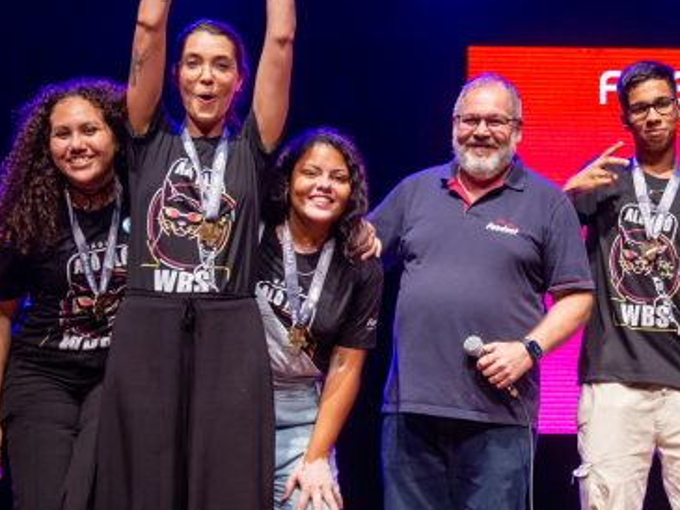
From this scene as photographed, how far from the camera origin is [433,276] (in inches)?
123

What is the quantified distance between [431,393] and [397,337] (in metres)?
0.23

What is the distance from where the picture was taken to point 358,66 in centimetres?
594

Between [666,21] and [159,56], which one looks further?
[666,21]

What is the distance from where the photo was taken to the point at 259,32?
597 cm

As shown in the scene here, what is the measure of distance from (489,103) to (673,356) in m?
0.92

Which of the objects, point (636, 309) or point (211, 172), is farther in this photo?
point (636, 309)

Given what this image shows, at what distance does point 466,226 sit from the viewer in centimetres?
316

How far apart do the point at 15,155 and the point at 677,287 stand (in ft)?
6.22

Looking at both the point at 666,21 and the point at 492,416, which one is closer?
the point at 492,416

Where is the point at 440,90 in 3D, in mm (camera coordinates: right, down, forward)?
(538, -881, 5906)

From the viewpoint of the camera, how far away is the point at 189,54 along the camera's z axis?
278cm

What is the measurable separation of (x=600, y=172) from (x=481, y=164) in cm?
43

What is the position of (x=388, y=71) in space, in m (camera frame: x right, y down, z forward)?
(0.26, -0.98, 5.94)

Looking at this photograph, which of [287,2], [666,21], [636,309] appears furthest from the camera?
[666,21]

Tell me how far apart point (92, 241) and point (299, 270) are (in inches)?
20.7

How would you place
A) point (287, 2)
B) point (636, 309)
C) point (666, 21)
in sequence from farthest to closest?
1. point (666, 21)
2. point (636, 309)
3. point (287, 2)

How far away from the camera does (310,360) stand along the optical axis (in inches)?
116

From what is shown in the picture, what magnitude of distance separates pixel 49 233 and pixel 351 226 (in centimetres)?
76

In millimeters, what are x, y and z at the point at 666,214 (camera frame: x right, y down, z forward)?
(992, -122, 3303)

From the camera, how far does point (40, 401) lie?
2769 millimetres

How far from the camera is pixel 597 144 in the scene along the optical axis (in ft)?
18.2

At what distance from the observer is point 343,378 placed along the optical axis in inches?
115
